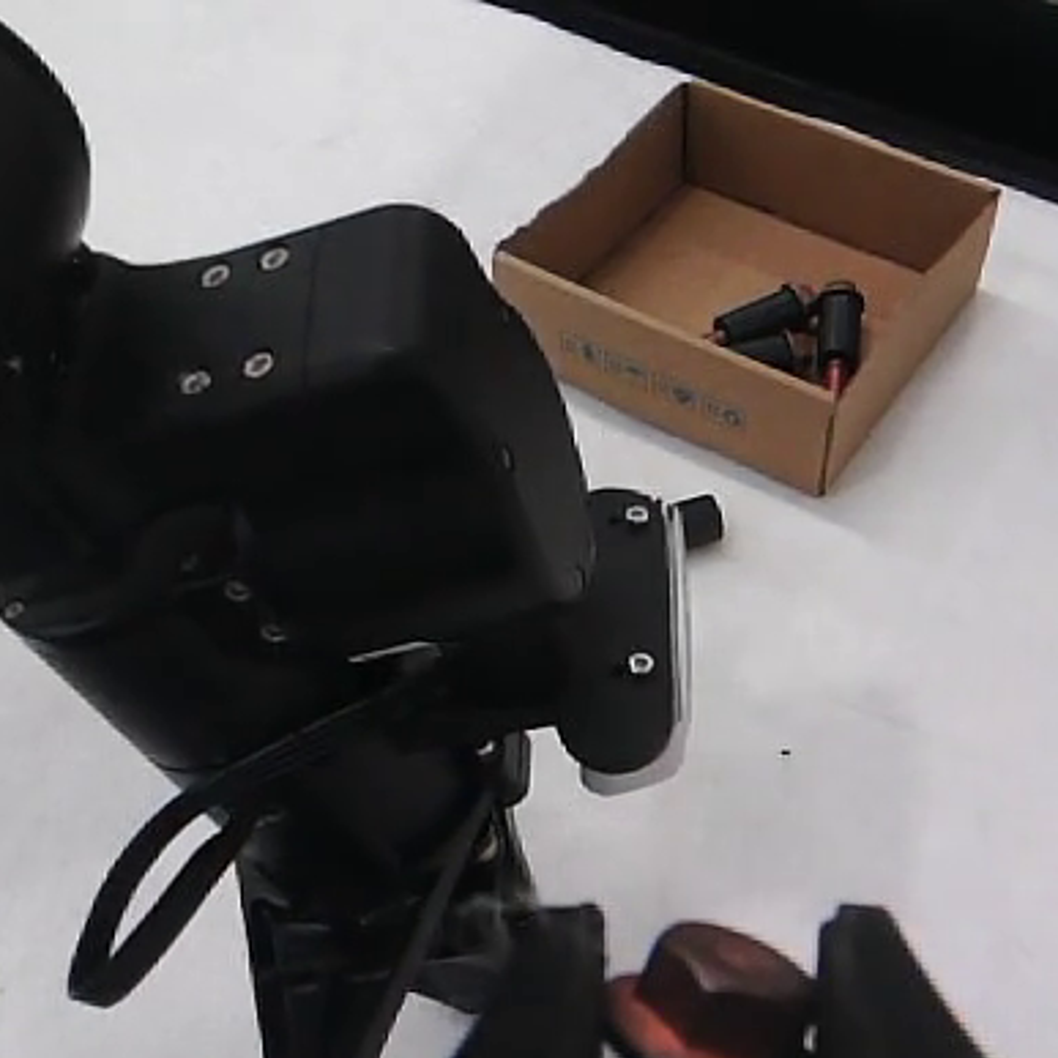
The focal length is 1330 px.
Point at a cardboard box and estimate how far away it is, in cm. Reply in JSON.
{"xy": [657, 367], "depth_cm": 50.9}
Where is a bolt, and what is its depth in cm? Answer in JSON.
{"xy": [709, 1021], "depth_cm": 10.1}
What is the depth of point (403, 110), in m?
0.653
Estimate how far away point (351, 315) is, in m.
0.200
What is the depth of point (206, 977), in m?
0.400
